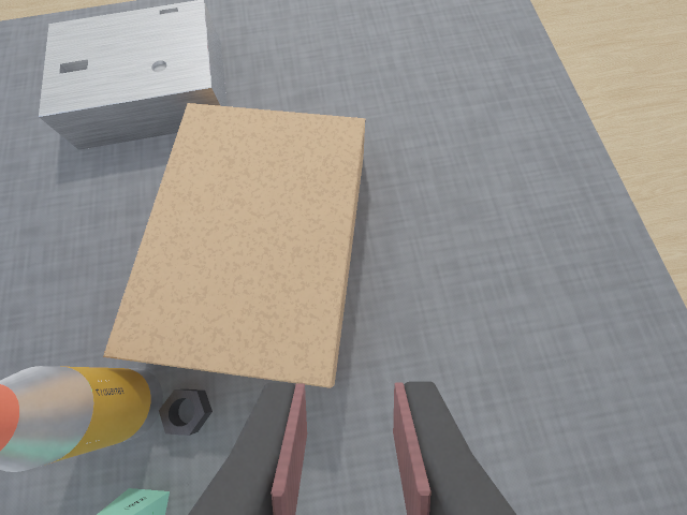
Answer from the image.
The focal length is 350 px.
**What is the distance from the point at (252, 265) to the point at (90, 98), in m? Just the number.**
0.194

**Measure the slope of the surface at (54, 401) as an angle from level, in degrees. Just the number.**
67

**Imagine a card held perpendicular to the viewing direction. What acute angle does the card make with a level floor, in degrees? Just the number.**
19

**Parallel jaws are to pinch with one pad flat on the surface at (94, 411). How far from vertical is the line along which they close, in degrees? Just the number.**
89

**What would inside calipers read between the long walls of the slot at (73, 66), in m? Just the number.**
0.010

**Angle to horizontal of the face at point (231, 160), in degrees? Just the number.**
0

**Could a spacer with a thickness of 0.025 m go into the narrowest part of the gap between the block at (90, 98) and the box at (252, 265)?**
No.

